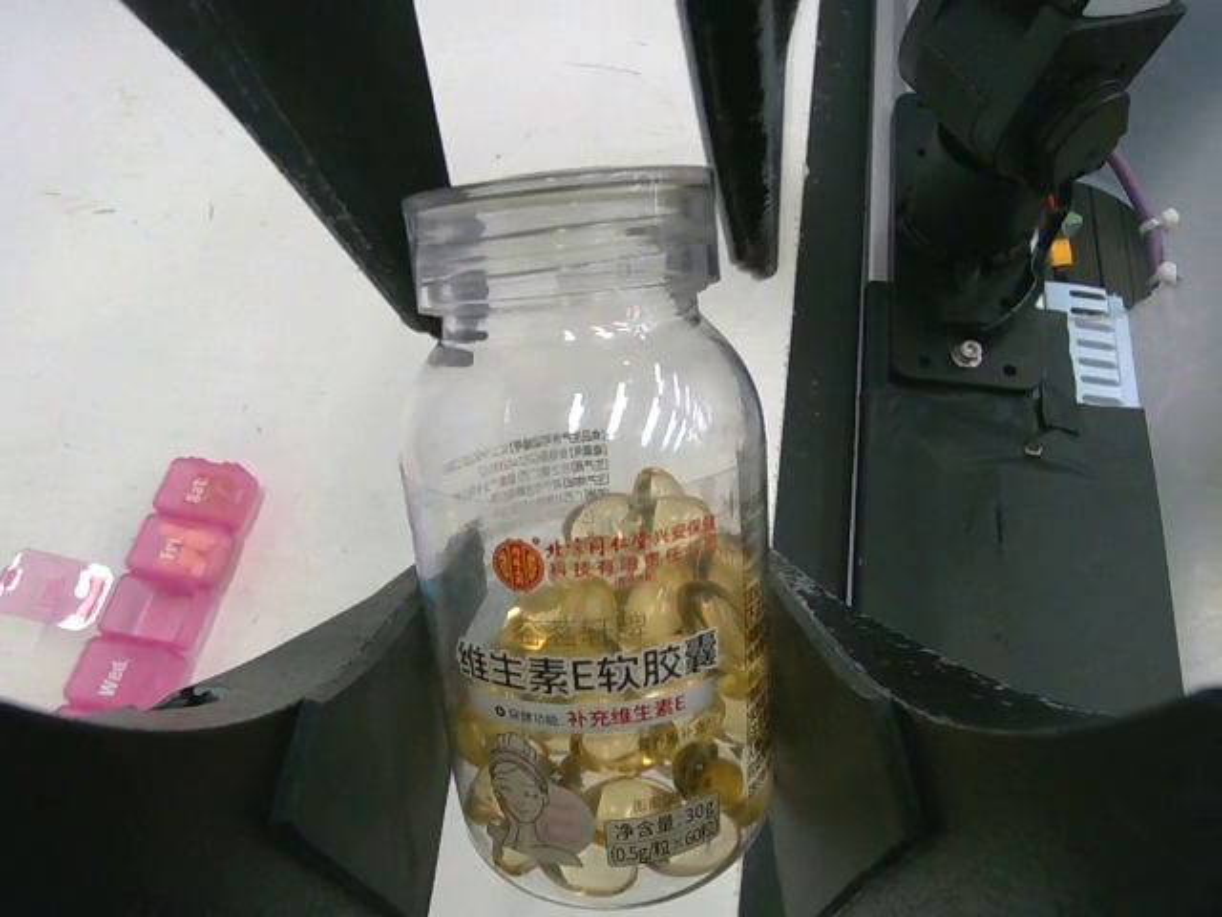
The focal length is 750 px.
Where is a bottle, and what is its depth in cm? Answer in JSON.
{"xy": [587, 482], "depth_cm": 9.0}
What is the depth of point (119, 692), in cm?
30.2
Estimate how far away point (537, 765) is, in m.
0.097
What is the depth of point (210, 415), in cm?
38.0
